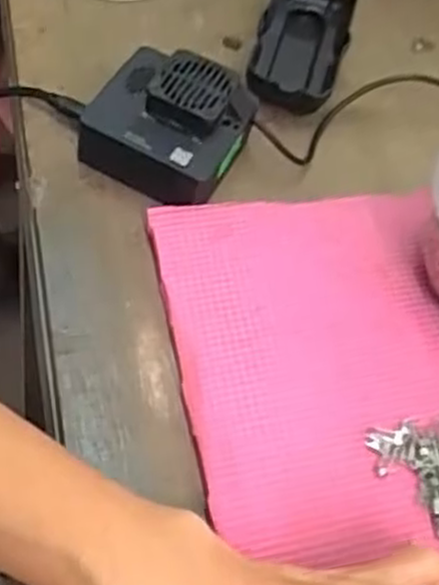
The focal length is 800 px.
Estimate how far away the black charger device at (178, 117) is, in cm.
43.5
